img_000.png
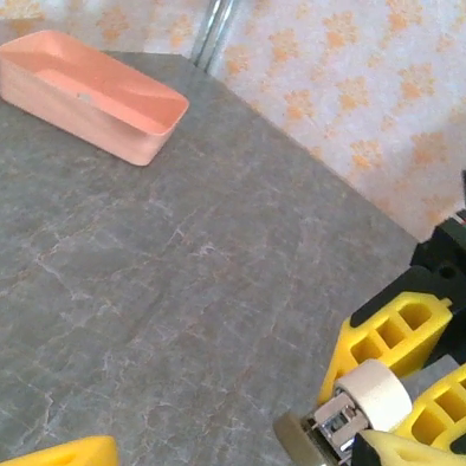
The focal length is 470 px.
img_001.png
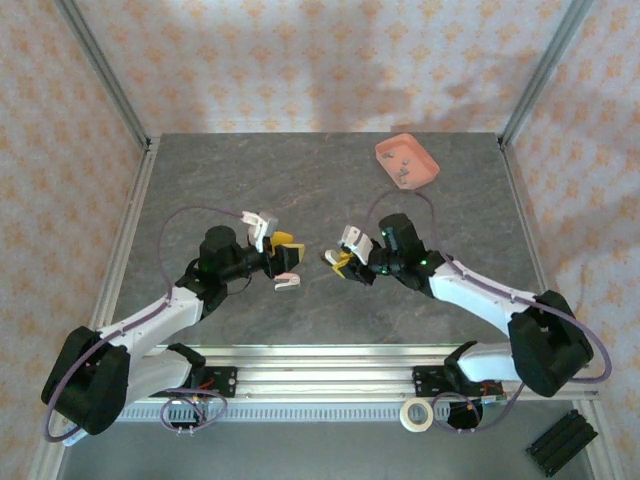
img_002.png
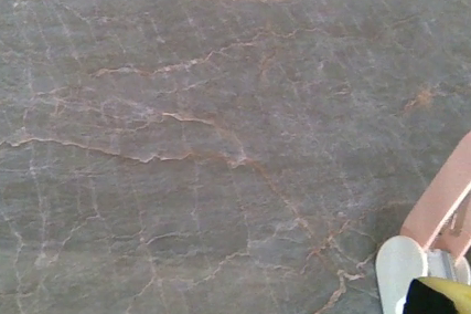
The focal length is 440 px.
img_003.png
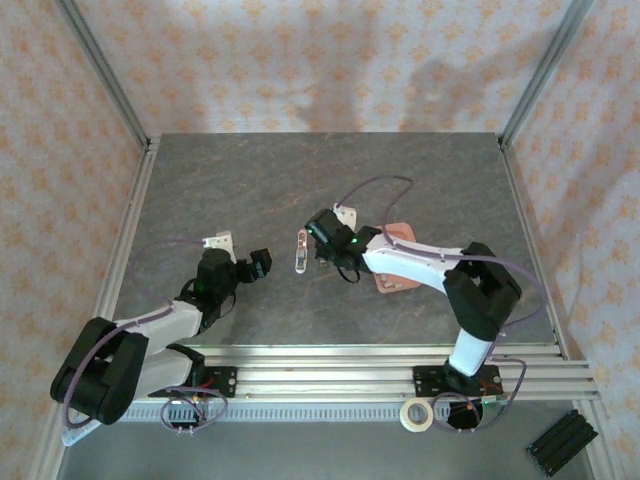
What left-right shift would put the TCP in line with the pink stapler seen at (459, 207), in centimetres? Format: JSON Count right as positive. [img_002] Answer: {"right_cm": 11.5}
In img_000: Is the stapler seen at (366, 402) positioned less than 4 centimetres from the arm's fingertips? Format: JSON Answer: {"answer": false}
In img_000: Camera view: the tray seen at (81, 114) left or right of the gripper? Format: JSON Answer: {"answer": "left"}
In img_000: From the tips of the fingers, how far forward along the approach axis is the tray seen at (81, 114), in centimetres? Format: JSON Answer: {"answer_cm": 41.5}
